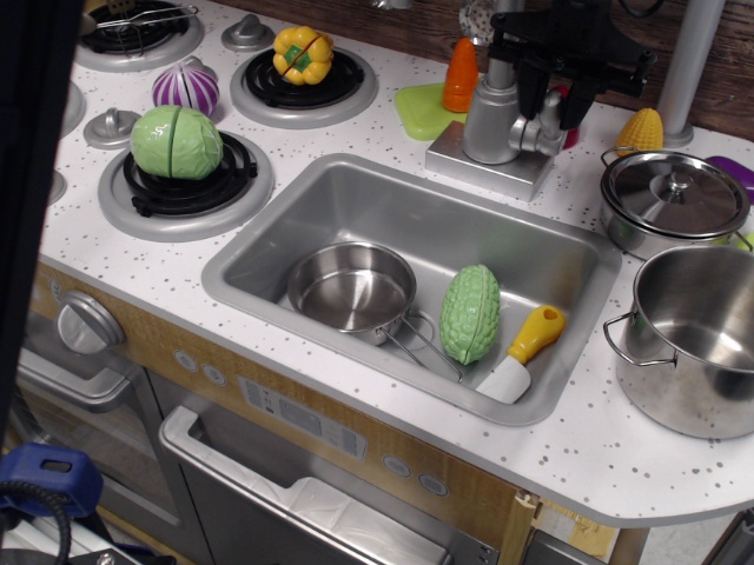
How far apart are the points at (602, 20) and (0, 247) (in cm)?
39.7
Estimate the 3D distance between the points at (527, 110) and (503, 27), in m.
0.062
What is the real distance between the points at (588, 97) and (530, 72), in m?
0.040
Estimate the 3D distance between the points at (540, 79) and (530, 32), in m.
0.035
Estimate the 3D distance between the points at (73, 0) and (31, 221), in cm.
4.9
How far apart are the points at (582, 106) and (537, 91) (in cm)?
3.3
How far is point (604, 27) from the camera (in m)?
0.447
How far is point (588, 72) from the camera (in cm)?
45.3
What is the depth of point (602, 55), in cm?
43.5
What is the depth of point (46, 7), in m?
0.142
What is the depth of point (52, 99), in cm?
15.2
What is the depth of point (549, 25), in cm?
43.0
